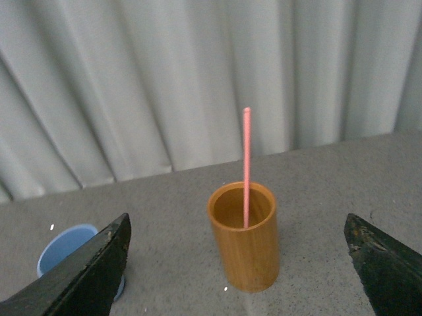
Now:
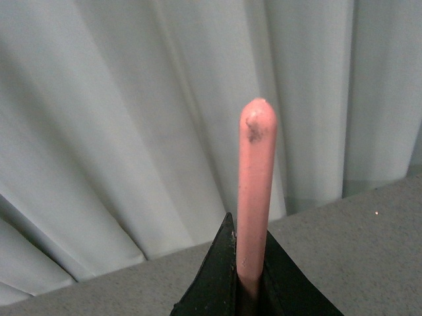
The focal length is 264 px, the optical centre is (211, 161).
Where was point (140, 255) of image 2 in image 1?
[169, 166]
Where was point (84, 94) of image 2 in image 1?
[159, 15]
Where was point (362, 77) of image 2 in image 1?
[361, 40]
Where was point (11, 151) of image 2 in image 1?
[105, 47]
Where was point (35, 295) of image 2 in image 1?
[84, 186]
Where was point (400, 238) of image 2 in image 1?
[376, 163]
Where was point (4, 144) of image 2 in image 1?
[103, 41]
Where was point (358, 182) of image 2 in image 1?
[352, 136]
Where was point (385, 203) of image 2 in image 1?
[370, 144]
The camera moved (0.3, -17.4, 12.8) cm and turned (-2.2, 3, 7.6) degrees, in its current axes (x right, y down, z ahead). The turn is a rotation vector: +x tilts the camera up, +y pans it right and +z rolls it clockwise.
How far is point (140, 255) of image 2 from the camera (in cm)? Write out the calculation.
Same point in image 1: (169, 166)
Lens distortion: small
Corrected for the turn = (169, 166) rotated by (2.2, -3, -7.6) degrees = (155, 162)
Parallax in y = 162 − 255 = -93 px
Pixels from centre = 162 − 161 = 1 px
Depth = (focal length × move down − pixels from centre × move ahead) ÷ parallax = (264 × (-17.4) − 1 × 12.8) ÷ (-93) = (-4593.6 − 12.8) ÷ (-93) = -4606.4 ÷ (-93) = 49.5 cm
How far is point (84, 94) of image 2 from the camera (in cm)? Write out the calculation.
Same point in image 1: (159, 15)
Lens distortion: small
Corrected for the turn = (159, 15) rotated by (2.2, -3, -7.6) degrees = (123, 9)
Parallax in y = 9 − 94 = -85 px
Pixels from centre = 9 − 161 = -152 px
Depth = (focal length × move down − pixels from centre × move ahead) ÷ parallax = (264 × (-17.4) − (-152) × 12.8) ÷ (-85) = (-4593.6 − (-1945.6)) ÷ (-85) = -2648 ÷ (-85) = 31.2 cm
